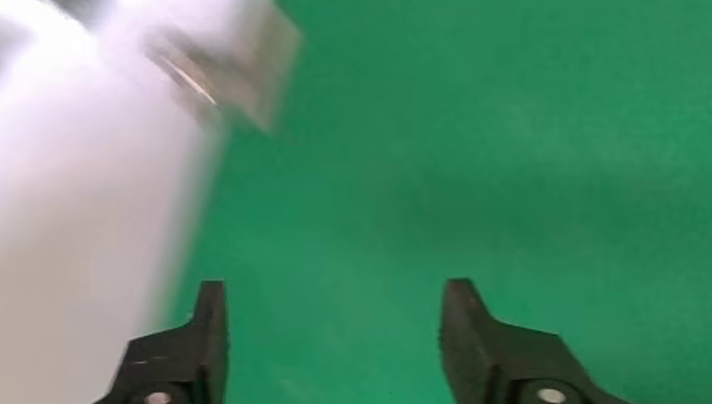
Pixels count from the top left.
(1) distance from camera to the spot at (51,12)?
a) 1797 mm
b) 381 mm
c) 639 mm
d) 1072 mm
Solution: c
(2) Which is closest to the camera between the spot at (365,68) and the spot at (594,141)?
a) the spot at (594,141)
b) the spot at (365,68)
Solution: a
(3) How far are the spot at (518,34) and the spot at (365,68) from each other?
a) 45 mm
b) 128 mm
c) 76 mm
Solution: c
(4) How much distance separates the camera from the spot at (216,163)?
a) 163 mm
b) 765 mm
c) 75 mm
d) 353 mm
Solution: d
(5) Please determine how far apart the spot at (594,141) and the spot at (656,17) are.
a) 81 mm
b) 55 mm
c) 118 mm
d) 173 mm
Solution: a
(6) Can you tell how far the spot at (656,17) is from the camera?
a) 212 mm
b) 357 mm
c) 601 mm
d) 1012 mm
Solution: b
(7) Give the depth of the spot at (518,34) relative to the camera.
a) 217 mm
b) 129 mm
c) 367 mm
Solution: c
